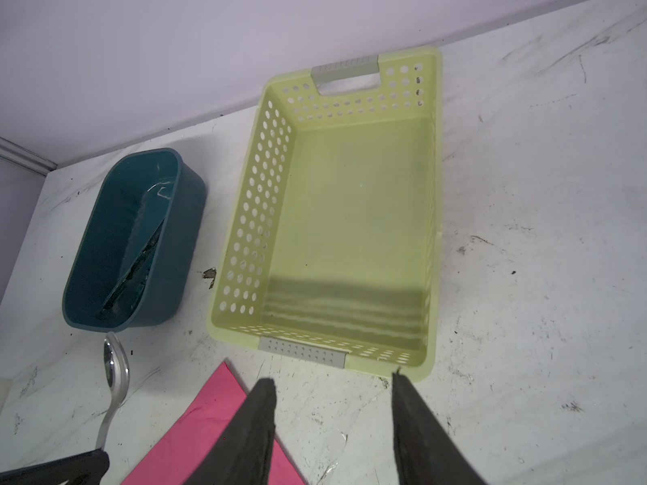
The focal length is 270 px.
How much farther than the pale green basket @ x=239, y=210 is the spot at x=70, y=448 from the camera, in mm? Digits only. 91
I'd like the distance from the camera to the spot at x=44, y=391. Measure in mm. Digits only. 445
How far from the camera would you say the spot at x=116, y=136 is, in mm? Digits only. 591
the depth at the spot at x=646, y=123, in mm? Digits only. 255
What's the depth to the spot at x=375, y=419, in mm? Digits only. 270
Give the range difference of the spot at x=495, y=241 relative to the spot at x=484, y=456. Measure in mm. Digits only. 41
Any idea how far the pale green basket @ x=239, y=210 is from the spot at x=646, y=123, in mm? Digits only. 417
